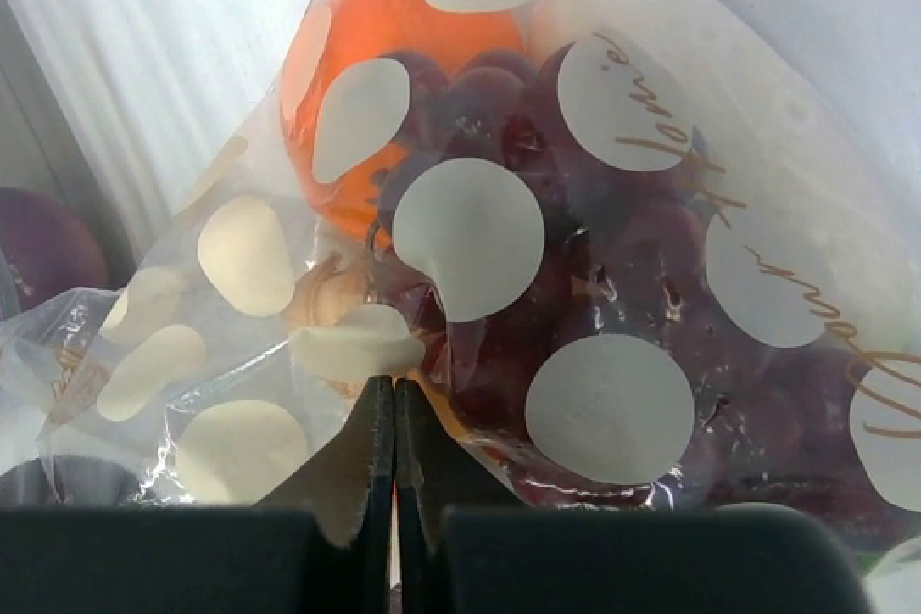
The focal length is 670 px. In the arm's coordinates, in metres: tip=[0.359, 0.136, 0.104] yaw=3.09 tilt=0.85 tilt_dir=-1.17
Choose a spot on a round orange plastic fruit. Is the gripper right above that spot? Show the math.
Round orange plastic fruit: pixel (382, 14)
Going straight down, the gripper lands at: (518, 333)
Offset right in the picture ≈ 0.000 m
Offset up in the picture ≈ 0.081 m
Picture right, in the arm's axes = (cos(yaw), sin(yaw)) = (cos(3.09), sin(3.09)) = (-0.999, 0.052)
Picture up, in the arm's axes = (-sin(yaw), cos(yaw)) = (-0.052, -0.999)
Move = offset right × picture right + offset up × picture up = 0.000 × (-0.999, 0.052) + 0.081 × (-0.052, -0.999) = (-0.004, -0.081) m
Goal = tip + move = (0.359, 0.136) + (-0.004, -0.081) = (0.355, 0.055) m
Length of the move = √((-0.004)² + (-0.081)²) = 0.081 m
Lined up (within 0.02 m)? 0.081 ≥ 0.02, so no
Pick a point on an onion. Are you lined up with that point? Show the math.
Onion: pixel (53, 255)
Going straight down, the gripper lands at: (518, 333)
Offset right in the picture ≈ -0.179 m
Offset up in the picture ≈ 0.028 m
Picture right, in the arm's axes = (cos(yaw), sin(yaw)) = (cos(3.09), sin(3.09)) = (-0.999, 0.052)
Picture up, in the arm's axes = (-sin(yaw), cos(yaw)) = (-0.052, -0.999)
Move = offset right × picture right + offset up × picture up = -0.179 × (-0.999, 0.052) + 0.028 × (-0.052, -0.999) = (0.177, -0.037) m
Goal = tip + move = (0.359, 0.136) + (0.177, -0.037) = (0.536, 0.099) m
Length of the move = √(0.177² + (-0.037)²) = 0.181 m
Lined up (within 0.02 m)? 0.181 ≥ 0.02, so no
